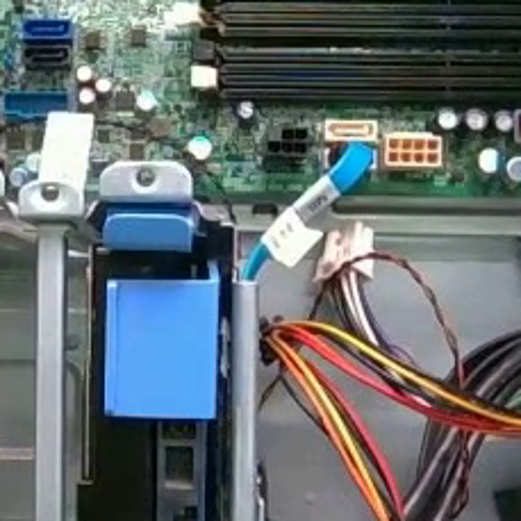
Input: If the camera had to dodge the blue side bracket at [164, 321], which way should it dodge, right or left?
Output: right
Input: To centre the blue side bracket in the photo, should the blue side bracket be slid left or right, as seen from the camera?
Output: right
